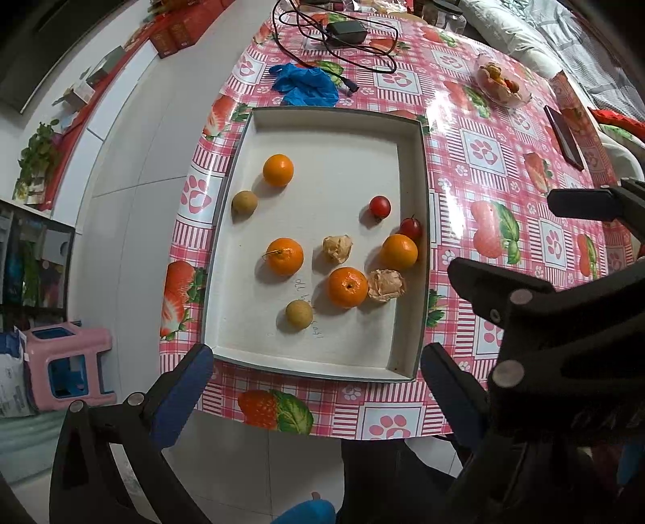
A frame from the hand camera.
**What's the depth to the spot at (x=371, y=377)? No need to be exact.**
That's 208 mm.

**Distance of the spot at (x=461, y=203) from the lens? No need to be exact.**
It's about 252 mm away.

**If I'm looking through this camera, how far away is the spot at (x=224, y=408)? No need to be exact.**
It's 234 mm away.

